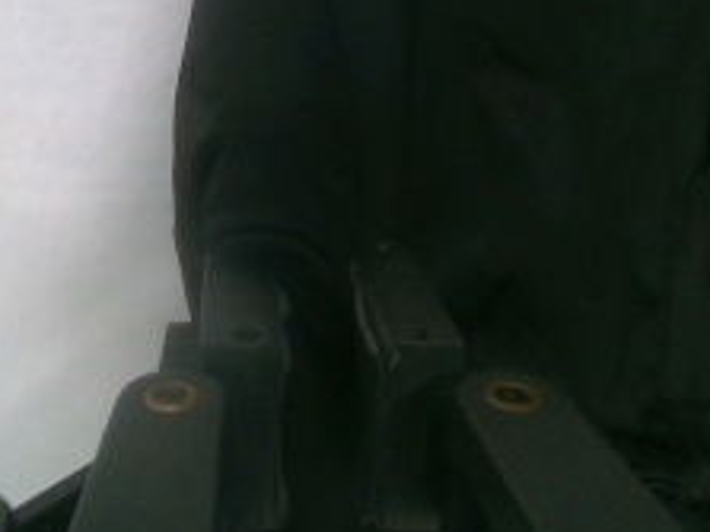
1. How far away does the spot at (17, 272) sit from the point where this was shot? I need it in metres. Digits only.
0.148
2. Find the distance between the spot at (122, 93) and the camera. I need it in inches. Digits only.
5.9
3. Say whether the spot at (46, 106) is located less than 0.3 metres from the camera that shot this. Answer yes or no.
Yes.
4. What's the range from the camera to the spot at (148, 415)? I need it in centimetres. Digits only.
6.7
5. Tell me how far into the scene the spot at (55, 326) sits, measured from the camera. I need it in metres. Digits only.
0.154
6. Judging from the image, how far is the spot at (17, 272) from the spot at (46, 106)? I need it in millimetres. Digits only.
38
